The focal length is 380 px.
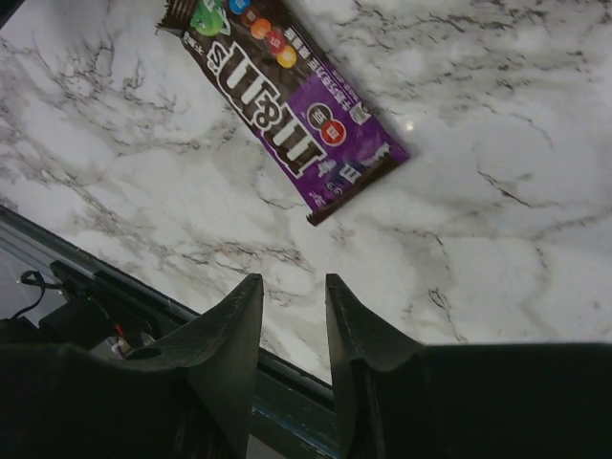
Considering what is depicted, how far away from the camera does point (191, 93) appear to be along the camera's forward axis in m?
0.219

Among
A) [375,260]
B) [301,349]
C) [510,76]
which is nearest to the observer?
[510,76]

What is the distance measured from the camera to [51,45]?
26.9 cm

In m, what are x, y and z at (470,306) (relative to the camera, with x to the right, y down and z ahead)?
(0.083, 0.038, 0.190)

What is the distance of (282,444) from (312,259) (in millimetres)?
256

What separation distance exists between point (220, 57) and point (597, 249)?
7.04 inches

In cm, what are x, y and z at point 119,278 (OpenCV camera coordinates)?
(-21.2, 5.3, 41.7)

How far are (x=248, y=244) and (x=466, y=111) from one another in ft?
0.538

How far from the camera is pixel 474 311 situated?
19.0 cm

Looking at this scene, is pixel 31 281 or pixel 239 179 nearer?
pixel 239 179

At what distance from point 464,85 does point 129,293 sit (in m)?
0.393

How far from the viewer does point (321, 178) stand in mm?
182

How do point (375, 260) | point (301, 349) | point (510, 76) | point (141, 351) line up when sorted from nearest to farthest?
point (141, 351)
point (510, 76)
point (375, 260)
point (301, 349)

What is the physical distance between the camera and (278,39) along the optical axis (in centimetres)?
15.6

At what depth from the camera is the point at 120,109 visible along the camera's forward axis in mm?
262

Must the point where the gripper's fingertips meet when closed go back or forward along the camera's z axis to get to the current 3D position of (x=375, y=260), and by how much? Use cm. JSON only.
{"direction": "forward", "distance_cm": 6.0}

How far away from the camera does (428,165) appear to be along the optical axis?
166mm

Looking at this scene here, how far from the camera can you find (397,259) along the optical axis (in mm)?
200

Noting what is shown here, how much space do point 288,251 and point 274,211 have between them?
2.9 centimetres

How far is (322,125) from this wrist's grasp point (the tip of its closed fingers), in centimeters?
7.0

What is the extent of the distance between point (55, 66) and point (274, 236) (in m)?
0.214

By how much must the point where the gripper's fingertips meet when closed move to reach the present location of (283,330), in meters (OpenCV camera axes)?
(-0.013, 0.057, 0.140)

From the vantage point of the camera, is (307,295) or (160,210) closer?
(307,295)

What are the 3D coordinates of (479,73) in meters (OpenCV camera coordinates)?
(0.064, -0.059, 0.139)

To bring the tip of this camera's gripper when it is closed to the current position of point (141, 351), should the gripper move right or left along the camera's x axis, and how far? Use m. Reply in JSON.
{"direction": "left", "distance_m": 0.027}

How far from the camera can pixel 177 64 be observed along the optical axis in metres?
0.214

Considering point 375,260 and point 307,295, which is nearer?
point 375,260
